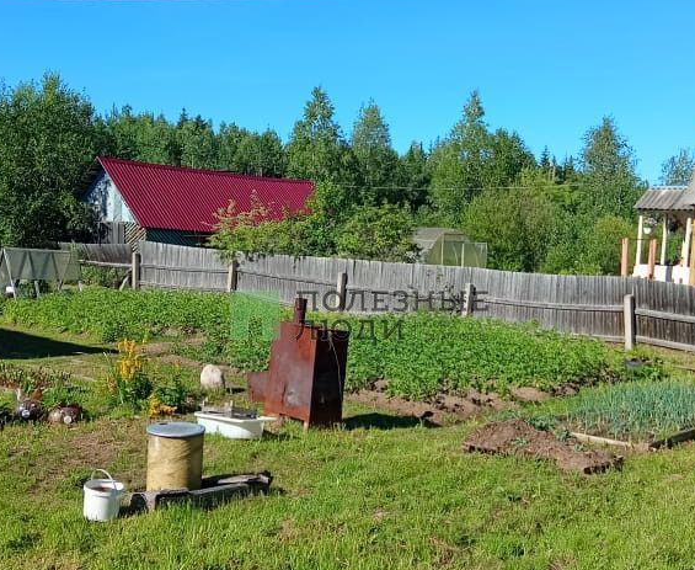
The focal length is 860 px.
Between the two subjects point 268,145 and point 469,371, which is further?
point 268,145

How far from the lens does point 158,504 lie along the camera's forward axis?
6127 mm

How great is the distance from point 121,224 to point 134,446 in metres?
25.1

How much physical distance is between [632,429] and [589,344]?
23.1 ft

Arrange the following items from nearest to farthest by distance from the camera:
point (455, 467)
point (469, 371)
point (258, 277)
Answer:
point (455, 467) < point (469, 371) < point (258, 277)

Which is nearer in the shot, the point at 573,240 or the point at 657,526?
the point at 657,526

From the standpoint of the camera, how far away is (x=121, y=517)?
602 cm

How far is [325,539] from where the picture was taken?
18.3ft

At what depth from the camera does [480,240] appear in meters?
34.9

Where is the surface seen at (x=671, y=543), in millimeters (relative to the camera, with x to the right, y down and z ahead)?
(2194, 1751, 5744)

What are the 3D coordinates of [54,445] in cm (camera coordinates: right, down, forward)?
(-278, 152, 819)

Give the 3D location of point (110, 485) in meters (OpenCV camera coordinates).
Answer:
(-1.69, 1.43, 6.12)

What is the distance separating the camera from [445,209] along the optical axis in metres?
59.8

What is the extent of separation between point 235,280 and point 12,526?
18.7 meters

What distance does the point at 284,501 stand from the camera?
6504mm

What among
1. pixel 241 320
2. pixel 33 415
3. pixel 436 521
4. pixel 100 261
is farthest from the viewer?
pixel 100 261

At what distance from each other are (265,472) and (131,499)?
49.2 inches

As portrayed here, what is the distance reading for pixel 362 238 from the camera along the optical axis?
81.1ft

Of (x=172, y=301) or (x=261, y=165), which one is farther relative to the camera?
(x=261, y=165)

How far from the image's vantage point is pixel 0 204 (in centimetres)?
3077

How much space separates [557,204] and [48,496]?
1630 inches

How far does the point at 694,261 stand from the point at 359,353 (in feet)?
35.5

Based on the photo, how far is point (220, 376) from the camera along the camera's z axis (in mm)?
11394
